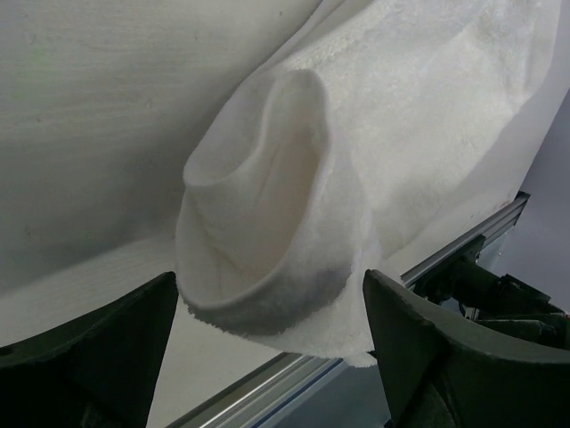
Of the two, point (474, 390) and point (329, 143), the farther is point (329, 143).
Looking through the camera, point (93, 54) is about 12 centimetres away.
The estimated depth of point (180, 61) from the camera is 14 centimetres.
